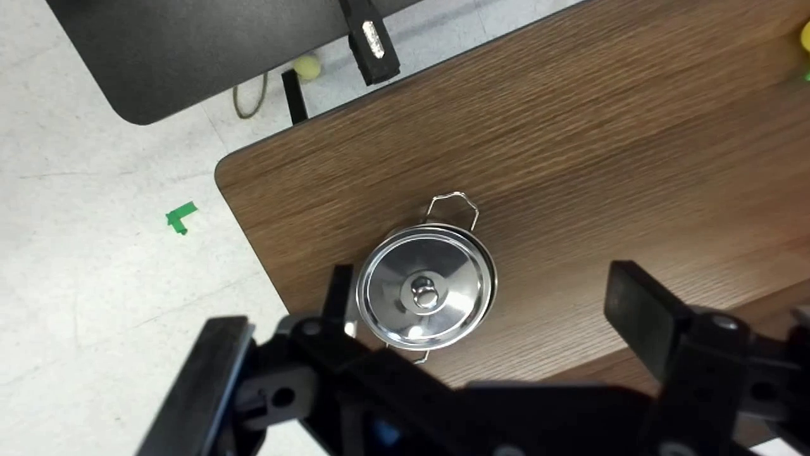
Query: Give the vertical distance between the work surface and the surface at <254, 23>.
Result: 1.7 centimeters
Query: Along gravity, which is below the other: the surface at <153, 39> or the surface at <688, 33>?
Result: the surface at <688, 33>
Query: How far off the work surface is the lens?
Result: 34.3 centimeters
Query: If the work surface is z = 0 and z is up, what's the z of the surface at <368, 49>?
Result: 4.6 centimeters
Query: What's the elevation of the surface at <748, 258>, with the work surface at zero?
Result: 0.0 centimeters
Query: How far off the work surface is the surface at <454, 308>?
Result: 2.8 centimeters
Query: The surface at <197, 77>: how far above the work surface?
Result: 2.0 centimeters
